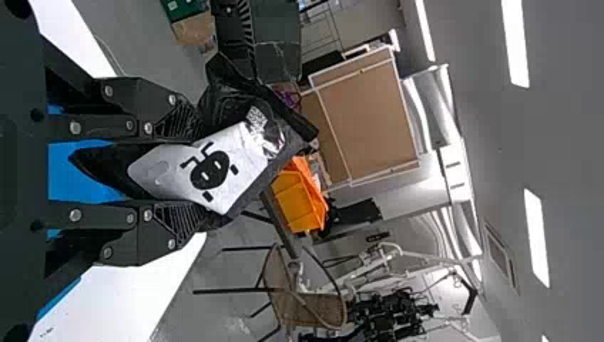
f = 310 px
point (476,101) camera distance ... 379.6 centimeters
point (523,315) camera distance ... 434.8 centimeters
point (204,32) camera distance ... 279.4 centimeters
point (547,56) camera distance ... 240.6 centimeters
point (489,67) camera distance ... 329.7 centimeters
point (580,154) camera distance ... 240.2 centimeters
